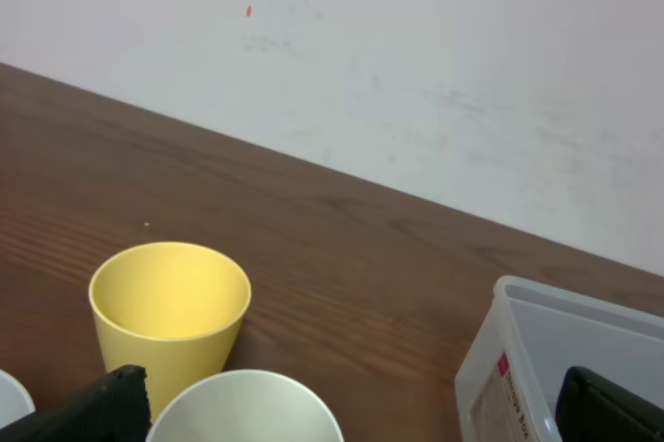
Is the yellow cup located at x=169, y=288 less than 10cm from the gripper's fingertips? No
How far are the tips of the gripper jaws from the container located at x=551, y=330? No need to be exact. 27cm
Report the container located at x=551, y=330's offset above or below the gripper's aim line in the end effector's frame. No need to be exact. 13cm down
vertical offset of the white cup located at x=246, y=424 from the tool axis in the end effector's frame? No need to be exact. 10cm down
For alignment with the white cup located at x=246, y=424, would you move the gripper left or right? Left
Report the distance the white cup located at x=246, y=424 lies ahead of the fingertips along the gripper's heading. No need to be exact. 8cm
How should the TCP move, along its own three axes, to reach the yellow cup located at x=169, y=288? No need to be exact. 11cm to the left, then 7cm down, then 15cm forward
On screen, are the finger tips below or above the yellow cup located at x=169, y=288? Below
